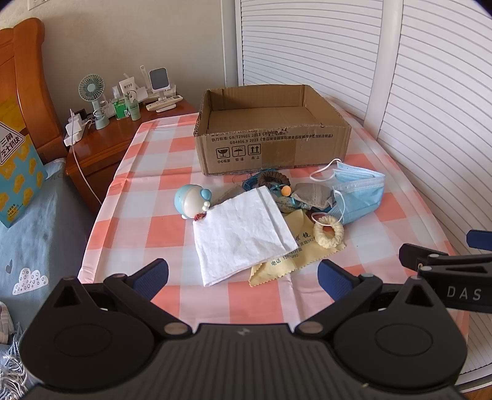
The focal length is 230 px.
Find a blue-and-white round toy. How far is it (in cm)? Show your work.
Position in the image: (192, 199)
Endpoints: (174, 199), (210, 204)
Apparent size = sqrt((210 - 174)**2 + (204 - 199)**2) = 36 px
Physical size ~ 4.9 cm
Depth = focal length * physical size / apparent size = 230 * 4.9 / 36 = 31.3 cm
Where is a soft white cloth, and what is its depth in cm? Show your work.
Position in the image: (245, 231)
Endpoints: (197, 251), (281, 216)
Apparent size = sqrt((281 - 197)**2 + (251 - 216)**2) = 91 px
Physical size ~ 11.0 cm
Depth = focal length * physical size / apparent size = 230 * 11.0 / 91 = 27.8 cm
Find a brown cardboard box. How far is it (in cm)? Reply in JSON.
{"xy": [229, 139], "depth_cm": 32.9}
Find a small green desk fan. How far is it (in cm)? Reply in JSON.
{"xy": [91, 86], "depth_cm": 59.8}
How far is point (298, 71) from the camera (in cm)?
67.8
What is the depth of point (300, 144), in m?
0.35
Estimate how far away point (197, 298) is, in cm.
23.8
